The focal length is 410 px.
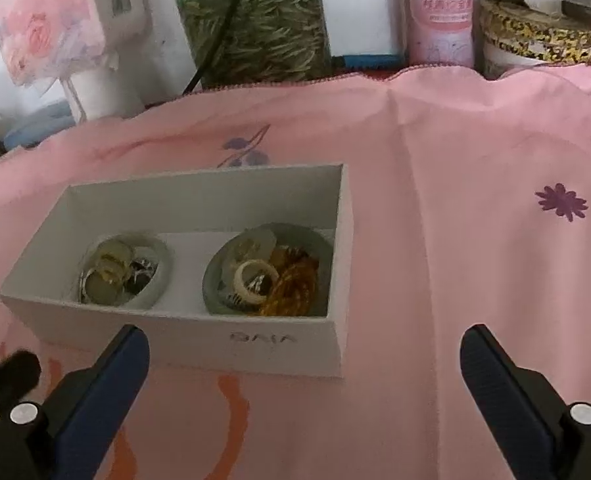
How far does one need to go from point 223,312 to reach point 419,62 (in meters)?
0.254

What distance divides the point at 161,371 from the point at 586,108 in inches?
13.07

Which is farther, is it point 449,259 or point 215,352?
point 449,259

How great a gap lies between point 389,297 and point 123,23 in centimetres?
30.7

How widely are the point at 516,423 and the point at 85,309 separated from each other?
16.7 cm

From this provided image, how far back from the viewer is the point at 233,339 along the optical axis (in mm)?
154

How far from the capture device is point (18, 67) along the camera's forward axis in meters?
0.282

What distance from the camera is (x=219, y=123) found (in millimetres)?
285

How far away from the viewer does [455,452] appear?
5.27 inches

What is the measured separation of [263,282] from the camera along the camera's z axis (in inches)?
7.38

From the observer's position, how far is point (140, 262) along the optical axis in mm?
226

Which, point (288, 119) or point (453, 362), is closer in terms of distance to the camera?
point (453, 362)

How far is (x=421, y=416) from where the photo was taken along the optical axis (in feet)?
0.485

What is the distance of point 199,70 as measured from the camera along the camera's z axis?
30.6cm

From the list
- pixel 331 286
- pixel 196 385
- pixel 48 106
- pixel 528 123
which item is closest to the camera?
pixel 331 286

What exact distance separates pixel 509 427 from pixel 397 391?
0.086m

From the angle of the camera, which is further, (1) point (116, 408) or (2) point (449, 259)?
(2) point (449, 259)

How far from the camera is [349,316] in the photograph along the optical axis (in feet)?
0.621

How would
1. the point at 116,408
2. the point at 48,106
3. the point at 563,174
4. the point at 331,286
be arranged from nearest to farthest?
1. the point at 116,408
2. the point at 331,286
3. the point at 563,174
4. the point at 48,106

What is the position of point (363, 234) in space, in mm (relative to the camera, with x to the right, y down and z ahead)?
(38, -3, 223)

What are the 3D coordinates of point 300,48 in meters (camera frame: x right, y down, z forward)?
(0.003, -0.145, 0.282)

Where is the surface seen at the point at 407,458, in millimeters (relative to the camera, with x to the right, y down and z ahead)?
(43, 86, 137)

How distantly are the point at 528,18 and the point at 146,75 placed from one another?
37.8 cm
